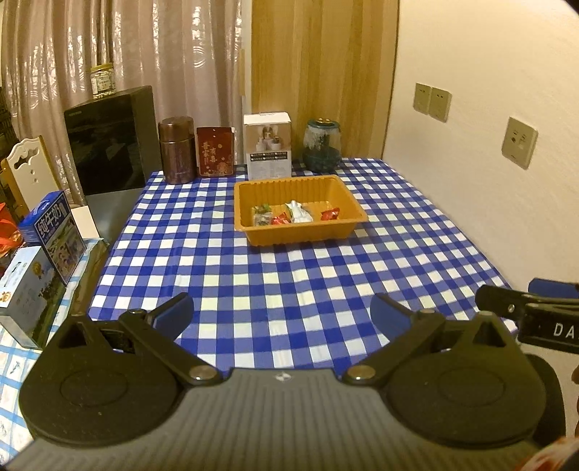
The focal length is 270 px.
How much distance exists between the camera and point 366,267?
518 millimetres

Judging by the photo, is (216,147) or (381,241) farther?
(216,147)

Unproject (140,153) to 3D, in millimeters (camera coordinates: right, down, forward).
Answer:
(-529, -283, 887)

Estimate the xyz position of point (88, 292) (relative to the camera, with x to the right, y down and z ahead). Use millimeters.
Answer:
(-754, 245, 836)

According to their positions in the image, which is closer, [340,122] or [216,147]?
[216,147]

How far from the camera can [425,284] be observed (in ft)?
1.548

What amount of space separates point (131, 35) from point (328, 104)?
4.489ft

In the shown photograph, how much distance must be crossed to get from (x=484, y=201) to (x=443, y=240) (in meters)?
0.150

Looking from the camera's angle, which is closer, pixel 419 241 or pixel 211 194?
pixel 419 241

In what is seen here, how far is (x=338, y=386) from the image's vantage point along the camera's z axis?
0.182 ft

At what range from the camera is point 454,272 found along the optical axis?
495mm

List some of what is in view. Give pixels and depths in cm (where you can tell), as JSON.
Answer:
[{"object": "orange tray", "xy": [356, 208], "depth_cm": 57.8}, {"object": "white box", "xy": [267, 144], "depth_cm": 75.8}, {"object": "glass jar", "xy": [321, 145]}, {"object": "black cabinet", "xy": [112, 141], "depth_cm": 83.3}, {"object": "brown canister", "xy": [176, 149], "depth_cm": 73.1}, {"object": "greenish packet", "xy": [261, 214], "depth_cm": 66.3}]

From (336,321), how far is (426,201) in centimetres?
53.2

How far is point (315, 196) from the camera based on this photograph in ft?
2.331

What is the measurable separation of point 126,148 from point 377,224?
0.898 m

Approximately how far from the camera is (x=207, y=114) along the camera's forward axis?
1.574m

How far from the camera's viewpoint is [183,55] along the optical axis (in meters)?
1.340

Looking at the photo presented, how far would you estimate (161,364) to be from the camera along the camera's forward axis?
0.060 m
